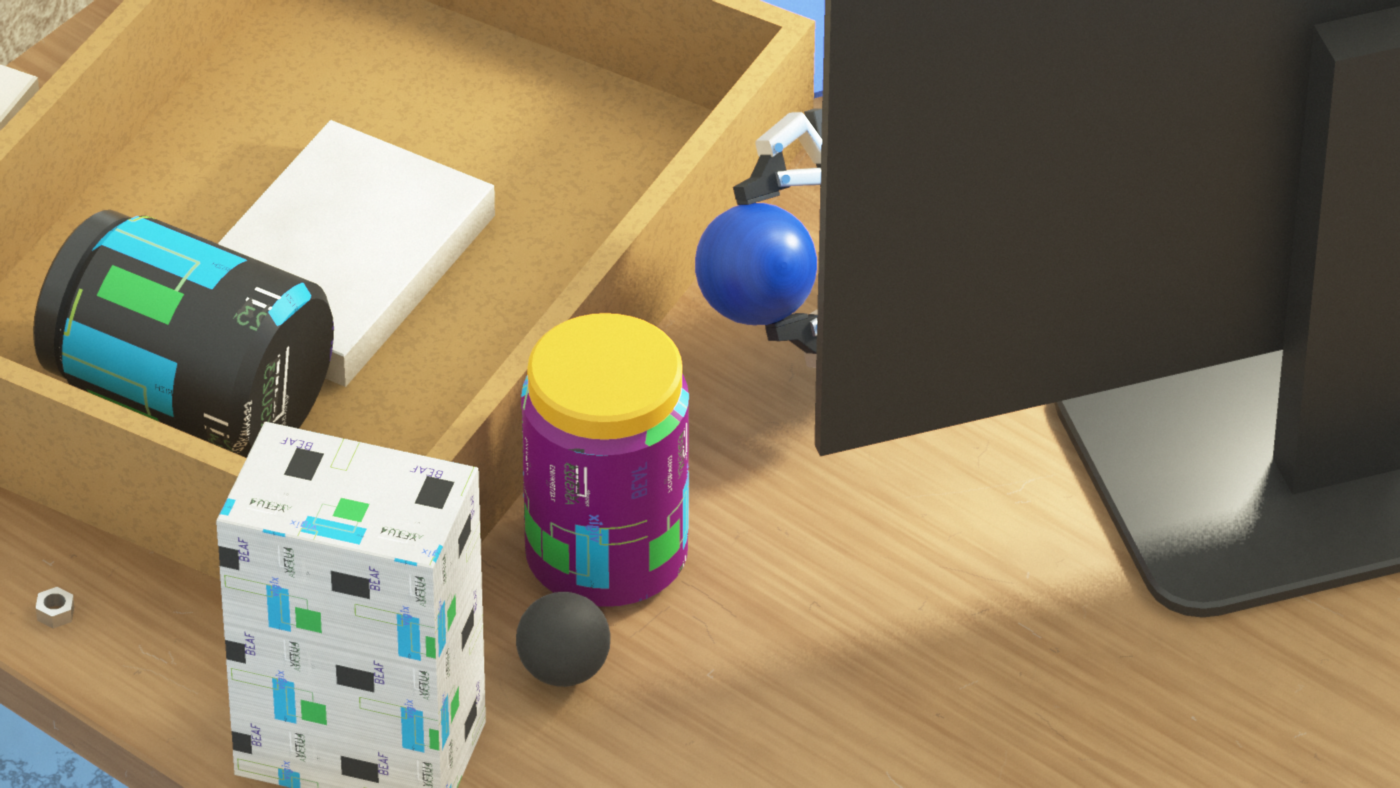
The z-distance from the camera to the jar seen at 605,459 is 2.86m.
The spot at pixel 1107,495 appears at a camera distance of 2.97m.
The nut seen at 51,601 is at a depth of 2.93m.
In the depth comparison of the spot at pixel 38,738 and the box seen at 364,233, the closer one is the box seen at 364,233.
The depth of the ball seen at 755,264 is 2.93m.
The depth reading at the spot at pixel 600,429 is 2.85m.
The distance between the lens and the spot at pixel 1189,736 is 2.88m.
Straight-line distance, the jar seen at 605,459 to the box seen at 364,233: 0.27m.
